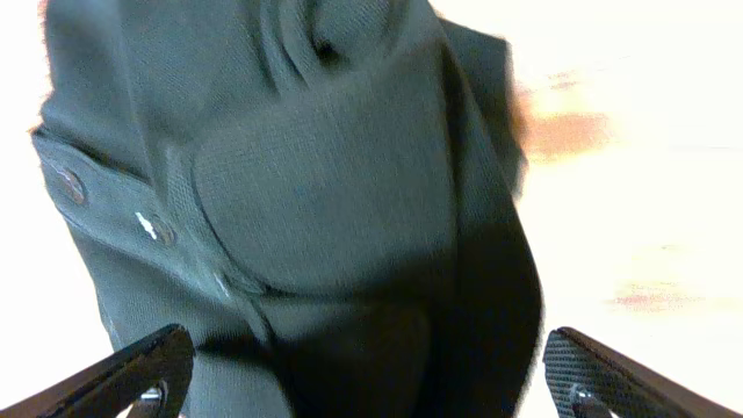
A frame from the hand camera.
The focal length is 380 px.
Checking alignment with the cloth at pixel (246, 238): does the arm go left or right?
left

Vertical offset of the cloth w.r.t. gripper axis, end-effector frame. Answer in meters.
up 0.014

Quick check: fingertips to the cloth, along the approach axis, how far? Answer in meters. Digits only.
0.030

